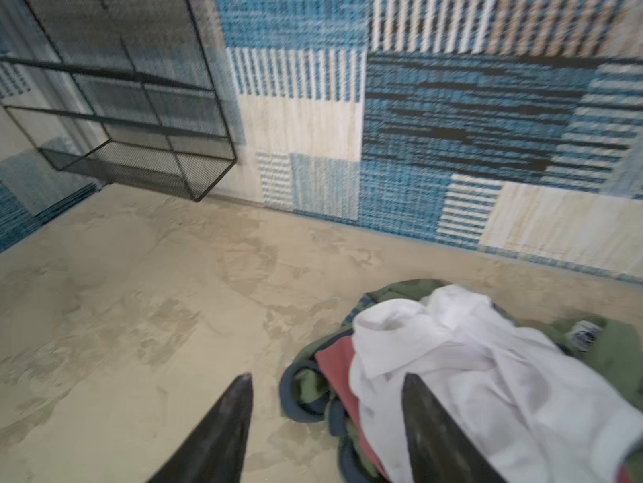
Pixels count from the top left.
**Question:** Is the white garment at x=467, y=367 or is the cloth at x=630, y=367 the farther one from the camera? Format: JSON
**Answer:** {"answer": "cloth"}

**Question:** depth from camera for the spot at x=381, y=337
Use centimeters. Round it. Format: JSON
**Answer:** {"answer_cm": 22}

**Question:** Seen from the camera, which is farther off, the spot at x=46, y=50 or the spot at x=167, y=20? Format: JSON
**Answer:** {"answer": "spot at x=46, y=50"}

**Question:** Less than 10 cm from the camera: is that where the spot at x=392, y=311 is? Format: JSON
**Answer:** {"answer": false}

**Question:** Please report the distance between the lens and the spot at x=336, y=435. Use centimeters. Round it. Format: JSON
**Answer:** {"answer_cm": 24}

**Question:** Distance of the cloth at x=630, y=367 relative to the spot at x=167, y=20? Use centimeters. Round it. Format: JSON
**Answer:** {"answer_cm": 68}

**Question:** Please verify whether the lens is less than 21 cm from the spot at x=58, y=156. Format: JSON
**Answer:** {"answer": false}

